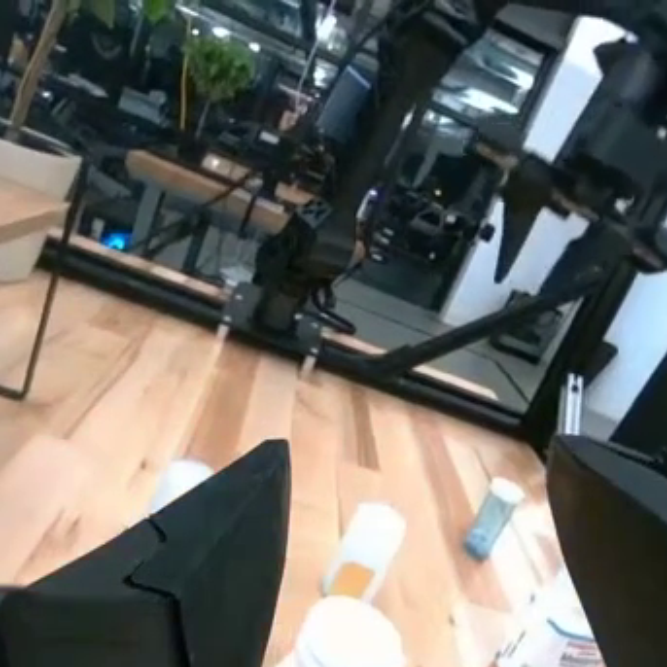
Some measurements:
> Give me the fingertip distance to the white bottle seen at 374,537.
268 mm
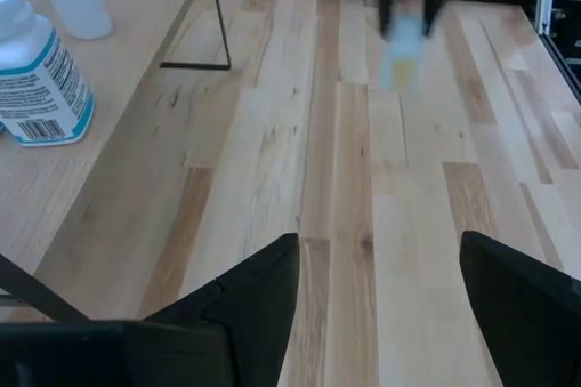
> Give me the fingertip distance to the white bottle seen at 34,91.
211 mm
